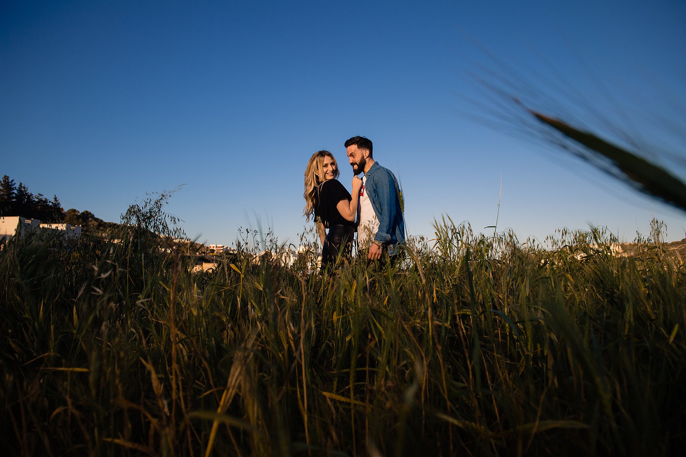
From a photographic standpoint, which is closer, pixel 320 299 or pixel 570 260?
pixel 320 299

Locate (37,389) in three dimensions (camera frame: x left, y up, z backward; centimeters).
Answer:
(81, -43, -95)

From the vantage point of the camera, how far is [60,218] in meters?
3.84

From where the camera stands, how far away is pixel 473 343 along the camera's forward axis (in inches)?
62.7

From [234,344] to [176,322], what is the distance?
40cm

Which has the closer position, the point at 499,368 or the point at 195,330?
the point at 499,368

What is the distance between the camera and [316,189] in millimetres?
4656

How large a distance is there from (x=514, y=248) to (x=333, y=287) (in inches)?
49.8

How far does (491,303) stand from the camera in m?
1.81

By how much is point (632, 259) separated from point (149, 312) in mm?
2511

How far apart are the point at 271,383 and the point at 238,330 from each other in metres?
0.63

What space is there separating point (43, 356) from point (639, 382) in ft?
7.16

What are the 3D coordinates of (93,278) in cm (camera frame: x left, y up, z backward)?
(177, -35, -254)

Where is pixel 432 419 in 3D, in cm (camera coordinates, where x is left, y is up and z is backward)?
(-26, -55, -104)

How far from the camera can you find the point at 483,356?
4.50 feet

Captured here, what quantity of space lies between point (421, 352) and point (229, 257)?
1.89 meters

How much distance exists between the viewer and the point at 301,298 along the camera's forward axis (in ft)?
6.98

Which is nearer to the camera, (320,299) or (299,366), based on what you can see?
(299,366)

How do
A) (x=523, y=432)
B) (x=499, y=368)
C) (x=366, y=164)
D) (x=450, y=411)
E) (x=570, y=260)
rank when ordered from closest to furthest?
1. (x=523, y=432)
2. (x=450, y=411)
3. (x=499, y=368)
4. (x=570, y=260)
5. (x=366, y=164)

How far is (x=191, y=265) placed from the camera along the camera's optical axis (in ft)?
7.08

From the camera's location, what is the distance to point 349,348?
1.58 metres

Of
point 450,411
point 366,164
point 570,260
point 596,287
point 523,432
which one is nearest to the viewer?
point 523,432

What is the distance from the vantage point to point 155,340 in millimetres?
1548
